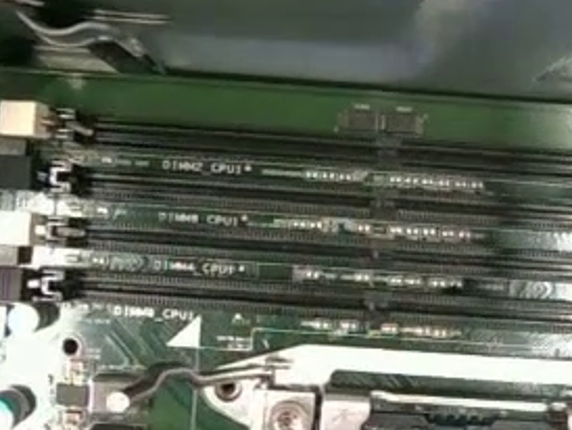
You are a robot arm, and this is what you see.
The picture puts the spot at <441, 234> at a depth of seventeen centimetres.
Straight-line distance, the spot at <90, 195> to the spot at <193, 416>: five centimetres.
Measured from the camera, the spot at <24, 49> is sixteen centimetres away.
